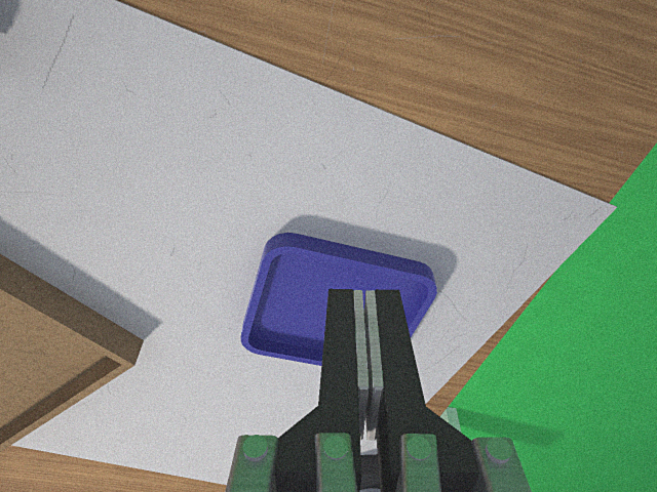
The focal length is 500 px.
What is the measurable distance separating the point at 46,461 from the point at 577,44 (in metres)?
0.50

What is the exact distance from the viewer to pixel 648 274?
1405mm

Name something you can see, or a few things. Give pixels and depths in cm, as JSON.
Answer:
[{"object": "tray", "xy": [305, 285], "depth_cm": 29.5}]

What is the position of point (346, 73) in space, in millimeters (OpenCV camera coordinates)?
(8, -76, 218)

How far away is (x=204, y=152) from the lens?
9.51 inches

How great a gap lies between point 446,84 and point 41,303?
0.25 m

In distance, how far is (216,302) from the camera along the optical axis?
0.31 m

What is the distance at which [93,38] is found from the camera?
207 millimetres

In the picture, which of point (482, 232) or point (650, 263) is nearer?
point (482, 232)

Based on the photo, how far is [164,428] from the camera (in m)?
0.40

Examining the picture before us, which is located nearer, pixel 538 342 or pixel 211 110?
pixel 211 110

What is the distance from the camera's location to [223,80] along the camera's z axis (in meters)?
0.22

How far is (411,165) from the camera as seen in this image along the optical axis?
0.25 metres

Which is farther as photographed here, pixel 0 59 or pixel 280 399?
pixel 280 399

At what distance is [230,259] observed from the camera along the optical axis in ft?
0.94

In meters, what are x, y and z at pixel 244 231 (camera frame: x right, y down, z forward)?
(-0.046, -0.008, 0.273)

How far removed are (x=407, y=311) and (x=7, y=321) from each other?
0.826 ft

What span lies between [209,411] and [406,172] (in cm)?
25.2
